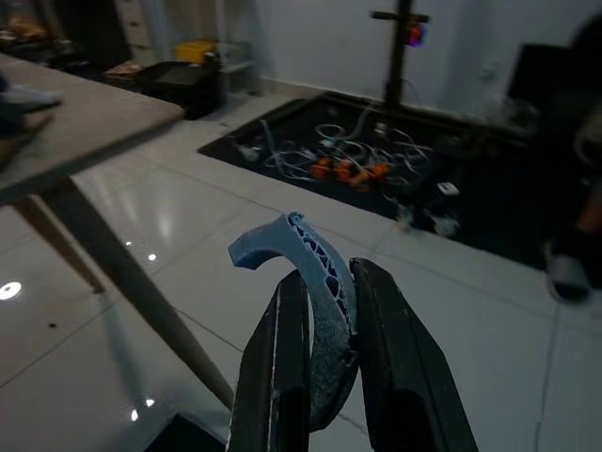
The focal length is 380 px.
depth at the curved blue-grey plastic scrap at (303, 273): 9.3 centimeters
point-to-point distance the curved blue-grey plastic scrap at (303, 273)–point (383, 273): 1.9 centimeters
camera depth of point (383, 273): 9.0 centimeters
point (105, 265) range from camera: 52.6 centimeters
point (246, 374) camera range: 7.2 centimeters
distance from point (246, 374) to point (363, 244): 121.7 centimeters
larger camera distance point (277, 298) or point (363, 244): point (363, 244)
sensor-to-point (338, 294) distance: 8.6 centimeters
